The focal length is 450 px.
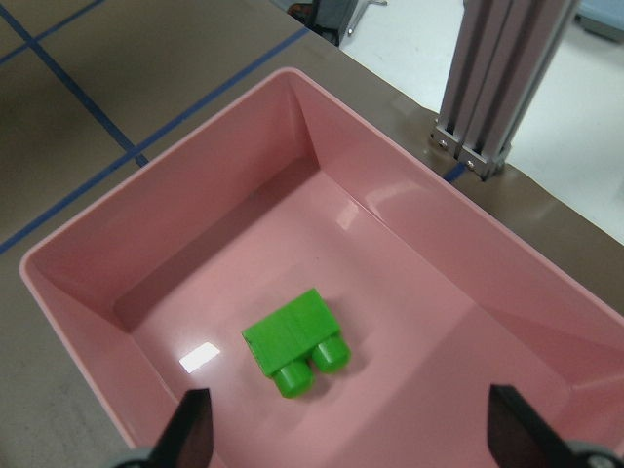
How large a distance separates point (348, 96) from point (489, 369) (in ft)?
0.950

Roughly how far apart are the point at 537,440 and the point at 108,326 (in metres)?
0.320

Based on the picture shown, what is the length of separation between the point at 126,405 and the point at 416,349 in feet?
0.671

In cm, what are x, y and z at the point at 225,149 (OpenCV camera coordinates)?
(-7.0, -6.7, 35.9)

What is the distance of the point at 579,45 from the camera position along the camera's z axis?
0.563 metres

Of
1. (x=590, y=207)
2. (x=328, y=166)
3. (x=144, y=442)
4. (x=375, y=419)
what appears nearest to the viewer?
(x=144, y=442)

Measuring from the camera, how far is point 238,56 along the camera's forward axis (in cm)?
50.4

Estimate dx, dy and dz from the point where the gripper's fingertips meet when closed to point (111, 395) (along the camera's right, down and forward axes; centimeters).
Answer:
(-12.9, 3.6, 10.2)

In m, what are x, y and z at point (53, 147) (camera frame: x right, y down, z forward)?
(-0.273, -0.090, 0.473)

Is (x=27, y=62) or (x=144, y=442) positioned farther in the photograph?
(x=27, y=62)

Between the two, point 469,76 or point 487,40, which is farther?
point 469,76

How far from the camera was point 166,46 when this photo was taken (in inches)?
20.56

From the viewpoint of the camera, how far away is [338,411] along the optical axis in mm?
331

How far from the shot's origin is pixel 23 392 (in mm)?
364

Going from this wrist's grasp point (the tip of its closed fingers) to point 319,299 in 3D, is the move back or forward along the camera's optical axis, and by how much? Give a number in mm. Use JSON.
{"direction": "forward", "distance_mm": 171}

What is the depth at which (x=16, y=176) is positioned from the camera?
0.461 metres

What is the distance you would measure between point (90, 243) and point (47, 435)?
0.157 meters

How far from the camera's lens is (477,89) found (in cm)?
33.9

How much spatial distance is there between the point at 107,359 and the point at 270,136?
0.696 feet

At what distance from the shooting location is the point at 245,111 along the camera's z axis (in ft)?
1.140

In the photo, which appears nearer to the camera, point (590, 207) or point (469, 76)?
point (469, 76)

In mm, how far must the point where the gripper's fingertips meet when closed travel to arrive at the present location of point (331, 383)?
188

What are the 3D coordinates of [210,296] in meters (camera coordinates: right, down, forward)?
(-0.087, 0.053, 0.380)

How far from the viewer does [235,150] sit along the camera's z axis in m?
0.368

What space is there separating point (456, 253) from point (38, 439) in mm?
348

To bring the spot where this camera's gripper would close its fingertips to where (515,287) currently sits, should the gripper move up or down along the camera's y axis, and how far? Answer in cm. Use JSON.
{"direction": "up", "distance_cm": 2.2}

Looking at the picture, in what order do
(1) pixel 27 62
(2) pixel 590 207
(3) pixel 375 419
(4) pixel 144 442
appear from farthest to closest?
(1) pixel 27 62 > (2) pixel 590 207 > (3) pixel 375 419 > (4) pixel 144 442
